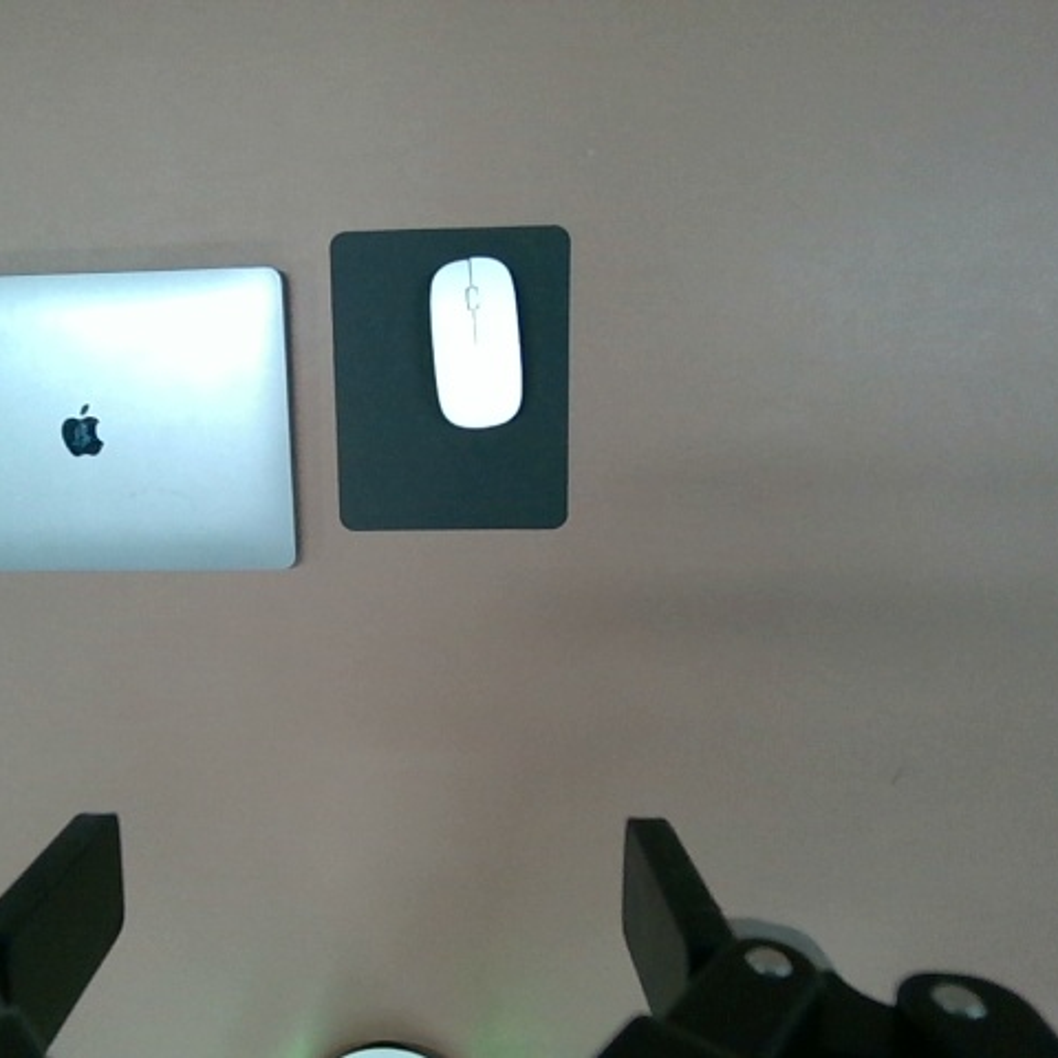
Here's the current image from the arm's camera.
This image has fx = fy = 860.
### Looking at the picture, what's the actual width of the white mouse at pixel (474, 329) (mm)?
58 millimetres

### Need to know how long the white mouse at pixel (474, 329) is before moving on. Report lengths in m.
0.11 metres

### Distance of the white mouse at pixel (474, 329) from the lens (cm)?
57 centimetres

